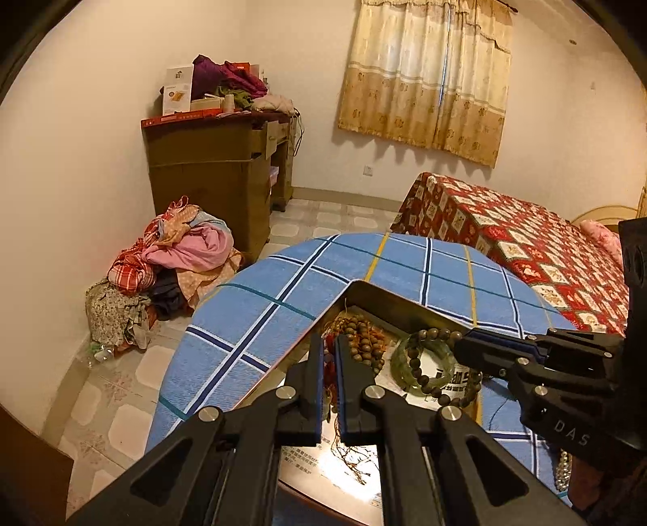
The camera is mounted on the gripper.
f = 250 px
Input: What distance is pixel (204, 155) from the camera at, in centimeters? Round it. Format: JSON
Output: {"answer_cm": 91}
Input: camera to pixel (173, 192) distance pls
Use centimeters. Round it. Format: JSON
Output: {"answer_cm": 102}
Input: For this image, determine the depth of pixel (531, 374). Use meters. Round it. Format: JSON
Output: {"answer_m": 0.08}
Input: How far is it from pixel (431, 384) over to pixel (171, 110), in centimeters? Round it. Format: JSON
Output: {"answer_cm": 131}
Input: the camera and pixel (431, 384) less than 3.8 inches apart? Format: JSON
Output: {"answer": false}
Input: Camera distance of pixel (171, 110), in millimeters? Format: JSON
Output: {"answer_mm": 775}
